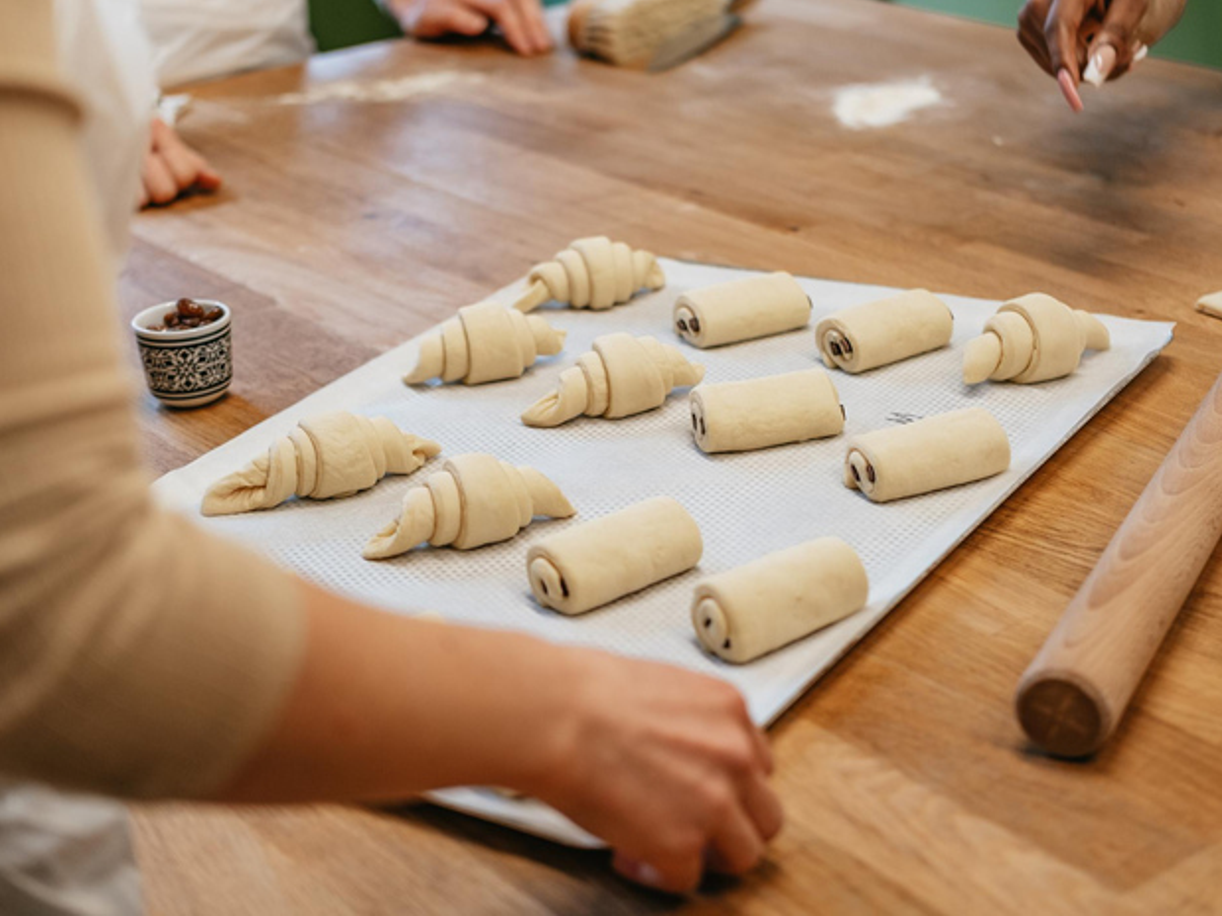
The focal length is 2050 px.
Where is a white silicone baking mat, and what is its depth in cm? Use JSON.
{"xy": [668, 466], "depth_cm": 112.6}
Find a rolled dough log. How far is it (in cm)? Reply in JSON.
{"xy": [320, 462], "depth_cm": 108.7}
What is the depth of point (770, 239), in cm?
140.5
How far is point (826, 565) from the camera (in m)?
0.968
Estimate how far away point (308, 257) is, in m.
1.416
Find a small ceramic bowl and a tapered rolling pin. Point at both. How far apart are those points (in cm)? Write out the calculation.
Small ceramic bowl: at (186, 356), depth: about 118.6 cm
Tapered rolling pin: at (1155, 555), depth: about 94.9 cm
Gap in the image plane: about 50.9 cm
Depth gap = 118.6 - 94.9 = 23.7 cm
Distance = sqrt(gap in the image plane^2 + depth gap^2) = sqrt(50.9^2 + 23.7^2) = 56.1 cm
